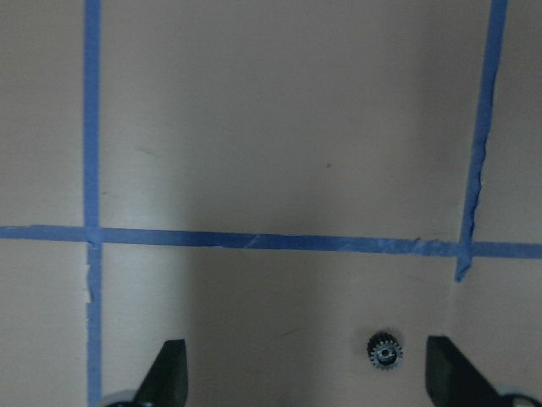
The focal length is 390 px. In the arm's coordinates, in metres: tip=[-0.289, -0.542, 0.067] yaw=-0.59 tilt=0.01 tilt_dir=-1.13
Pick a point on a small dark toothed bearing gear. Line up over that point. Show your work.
Small dark toothed bearing gear: pixel (384, 351)
Spot straight below the gripper: (291, 274)
Error right in the picture: about 0.061 m
Error up in the picture: about -0.054 m
Picture right, in the arm's axes = (cos(yaw), sin(yaw)) = (cos(-0.59), sin(-0.59)) = (0.831, -0.556)
Picture up, in the arm's axes = (-sin(yaw), cos(yaw)) = (0.556, 0.831)
Move = error right * picture right + error up * picture up = 0.061 * (0.831, -0.556) + (-0.054) * (0.556, 0.831) = (0.021, -0.079) m
Target = tip + move = (-0.289, -0.542) + (0.021, -0.079) = (-0.268, -0.621) m
Length of the move = sqrt(0.021^2 + (-0.079)^2) = 0.082 m
Lined up already (within 0.02 m)? 0.082 >= 0.02, so no
